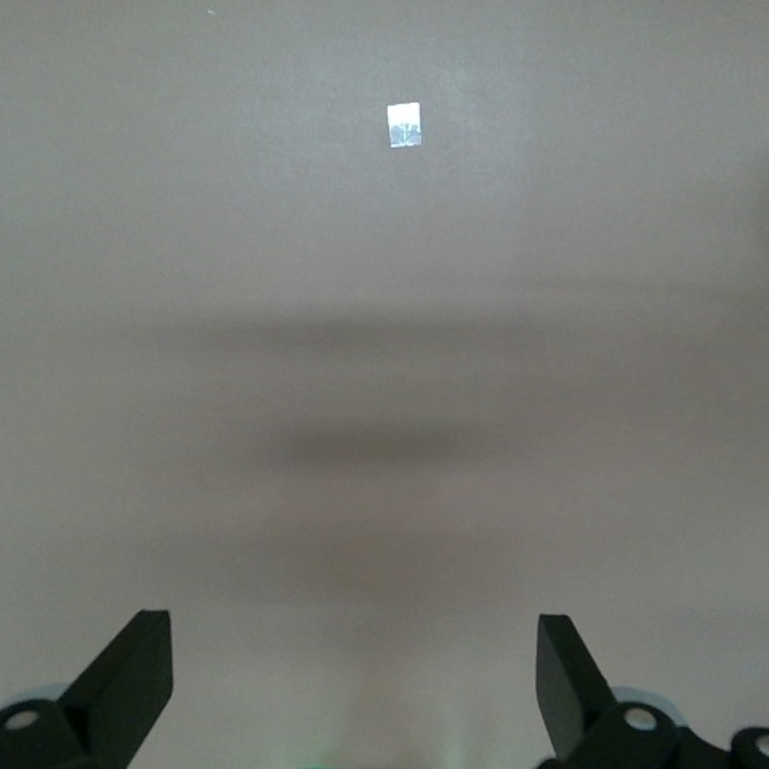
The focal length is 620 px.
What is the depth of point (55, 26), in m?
0.450
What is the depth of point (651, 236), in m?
0.502
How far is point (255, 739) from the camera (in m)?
0.646
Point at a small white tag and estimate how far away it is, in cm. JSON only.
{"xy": [406, 124], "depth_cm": 47.2}
